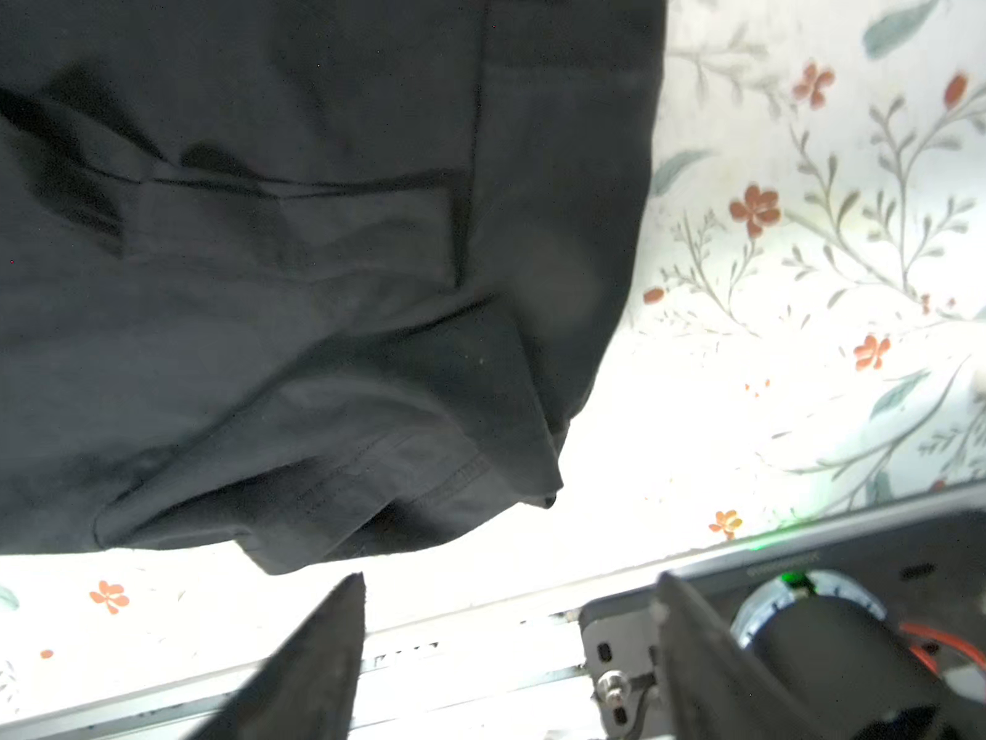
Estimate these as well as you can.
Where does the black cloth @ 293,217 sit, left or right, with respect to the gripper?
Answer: Left
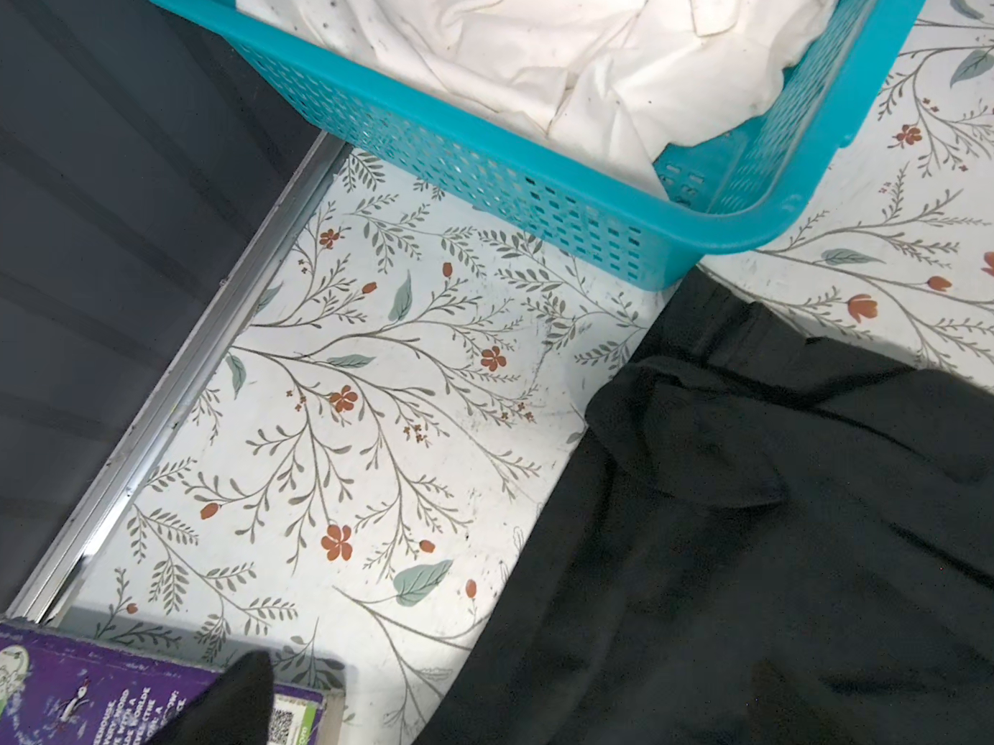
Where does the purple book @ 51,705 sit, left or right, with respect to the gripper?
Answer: Left
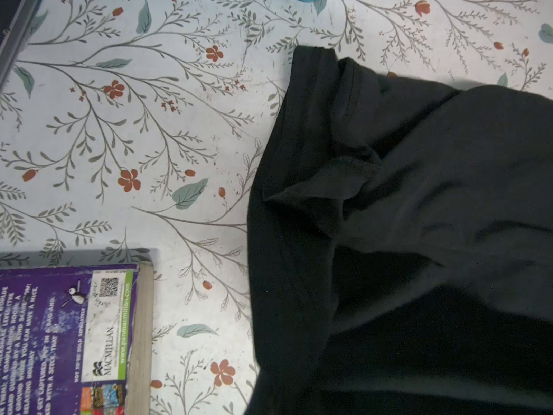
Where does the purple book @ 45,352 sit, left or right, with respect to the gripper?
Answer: Left
